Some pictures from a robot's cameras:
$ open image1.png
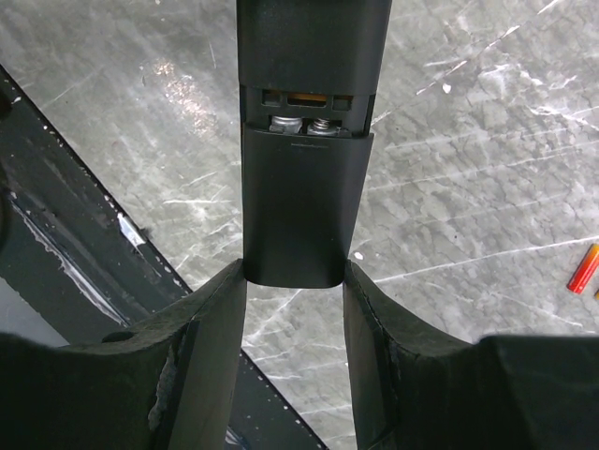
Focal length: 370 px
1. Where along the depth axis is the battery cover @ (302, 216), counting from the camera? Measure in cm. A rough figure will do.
It's about 13 cm away.
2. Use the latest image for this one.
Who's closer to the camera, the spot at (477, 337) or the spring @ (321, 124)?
Pretty sure it's the spring @ (321, 124).
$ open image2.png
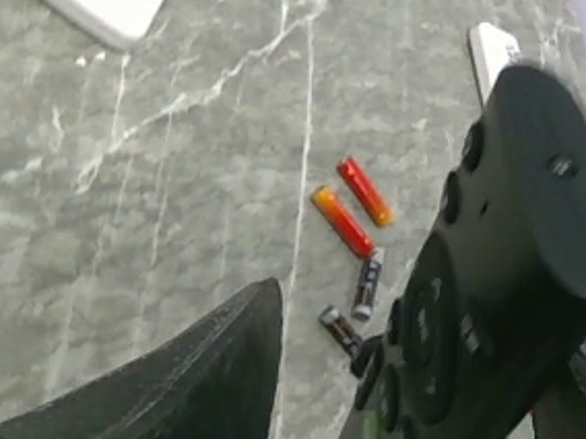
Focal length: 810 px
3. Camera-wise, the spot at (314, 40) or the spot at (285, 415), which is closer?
Should be the spot at (285, 415).
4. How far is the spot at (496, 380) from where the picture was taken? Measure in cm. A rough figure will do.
It's 10 cm away.
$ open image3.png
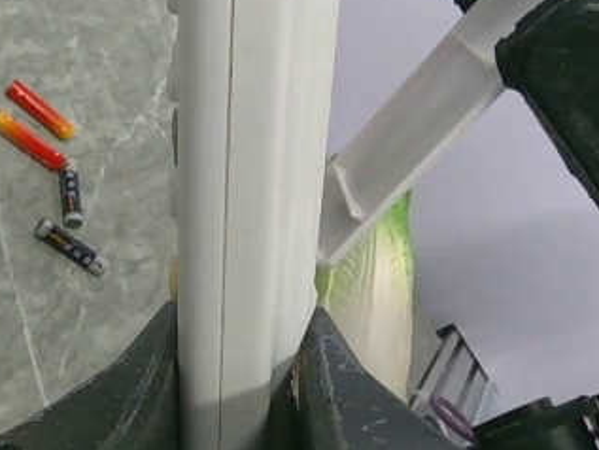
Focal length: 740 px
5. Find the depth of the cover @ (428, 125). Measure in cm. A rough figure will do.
12 cm.
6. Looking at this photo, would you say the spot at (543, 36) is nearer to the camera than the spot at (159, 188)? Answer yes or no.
Yes
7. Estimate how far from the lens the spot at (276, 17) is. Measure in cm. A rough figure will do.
Around 9 cm.
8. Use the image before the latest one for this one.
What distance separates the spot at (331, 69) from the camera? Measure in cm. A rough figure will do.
The depth is 47 cm.
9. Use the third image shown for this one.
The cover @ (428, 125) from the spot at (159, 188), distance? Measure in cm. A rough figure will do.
approx 38 cm
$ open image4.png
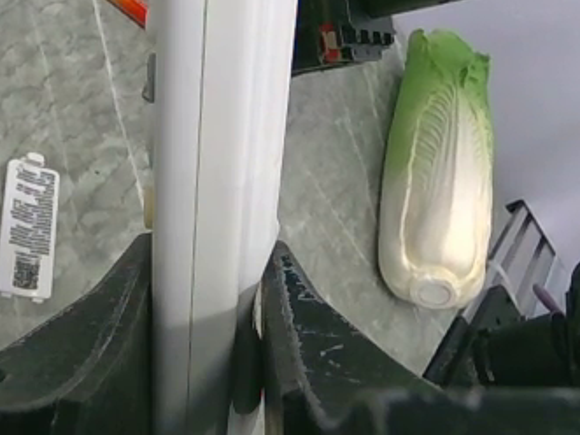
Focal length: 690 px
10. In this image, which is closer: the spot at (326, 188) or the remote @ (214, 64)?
the remote @ (214, 64)
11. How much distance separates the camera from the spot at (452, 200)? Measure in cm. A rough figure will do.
Its depth is about 46 cm.
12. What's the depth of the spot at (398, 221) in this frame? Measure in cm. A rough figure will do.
About 47 cm from the camera.
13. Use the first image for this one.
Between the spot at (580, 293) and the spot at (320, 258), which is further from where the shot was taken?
The spot at (580, 293) lies farther out.
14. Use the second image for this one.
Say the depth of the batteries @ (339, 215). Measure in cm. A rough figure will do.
It's roughly 43 cm from the lens.
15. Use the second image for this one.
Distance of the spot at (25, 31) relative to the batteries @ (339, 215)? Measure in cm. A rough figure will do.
It's about 17 cm.
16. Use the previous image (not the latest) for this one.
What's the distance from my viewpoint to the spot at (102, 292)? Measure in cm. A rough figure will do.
Maybe 39 cm.
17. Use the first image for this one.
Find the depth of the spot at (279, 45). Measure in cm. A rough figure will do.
Looks like 10 cm.
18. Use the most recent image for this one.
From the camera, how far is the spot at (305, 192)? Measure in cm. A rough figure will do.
45 cm or so.
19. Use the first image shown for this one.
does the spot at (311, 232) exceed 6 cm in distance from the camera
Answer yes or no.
Yes
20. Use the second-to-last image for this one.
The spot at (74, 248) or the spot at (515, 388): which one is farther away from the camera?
That would be the spot at (515, 388).
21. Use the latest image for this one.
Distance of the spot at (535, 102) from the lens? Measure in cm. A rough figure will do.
Roughly 73 cm from the viewpoint.
